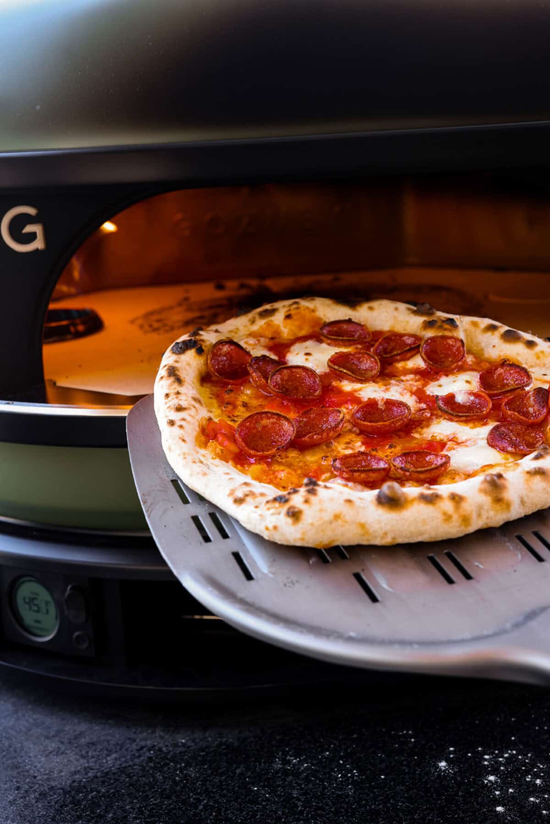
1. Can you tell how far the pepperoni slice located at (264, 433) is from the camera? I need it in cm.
about 82.0 cm
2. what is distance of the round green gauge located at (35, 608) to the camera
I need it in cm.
about 100.1 cm
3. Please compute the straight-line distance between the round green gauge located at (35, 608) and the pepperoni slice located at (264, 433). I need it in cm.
about 29.2 cm
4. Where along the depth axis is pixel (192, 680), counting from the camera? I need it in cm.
about 97.3 cm
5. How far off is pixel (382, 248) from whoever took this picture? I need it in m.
about 1.142 m
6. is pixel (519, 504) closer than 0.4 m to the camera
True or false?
false
